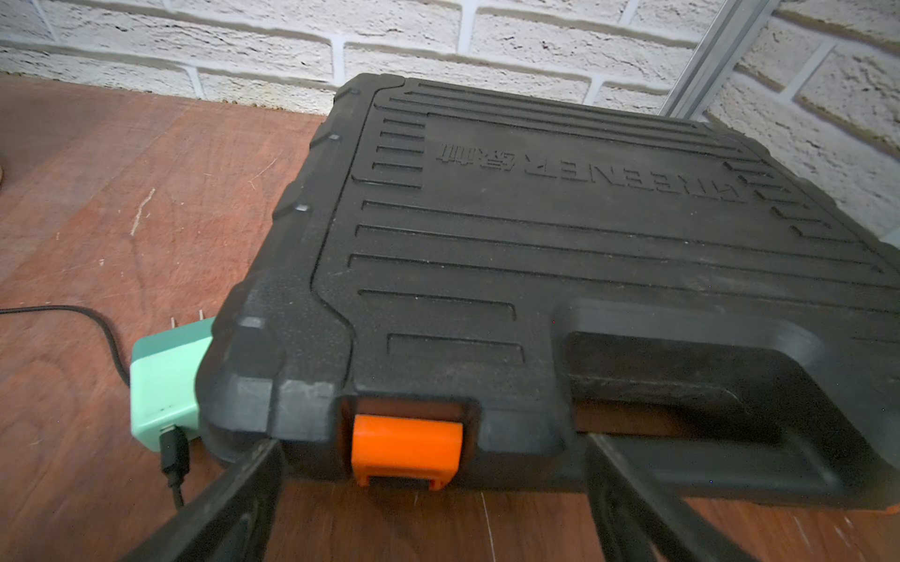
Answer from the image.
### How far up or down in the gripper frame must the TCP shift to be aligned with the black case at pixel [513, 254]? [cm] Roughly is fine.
up by 3

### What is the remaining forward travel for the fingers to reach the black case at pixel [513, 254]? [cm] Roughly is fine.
7

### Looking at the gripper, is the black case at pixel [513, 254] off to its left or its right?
right

